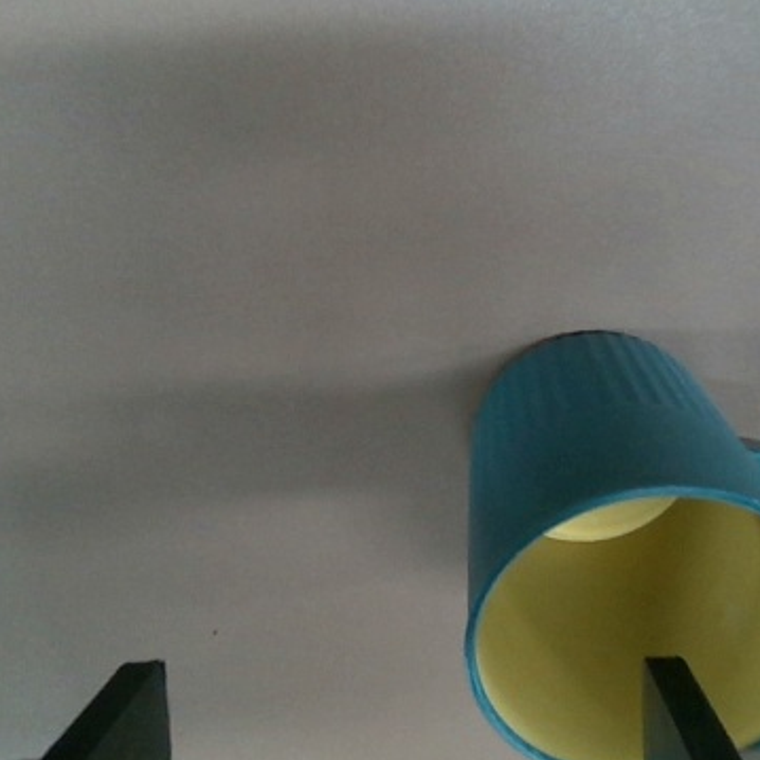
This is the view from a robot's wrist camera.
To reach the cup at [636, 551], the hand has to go right.
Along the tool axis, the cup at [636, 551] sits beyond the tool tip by 93 mm.
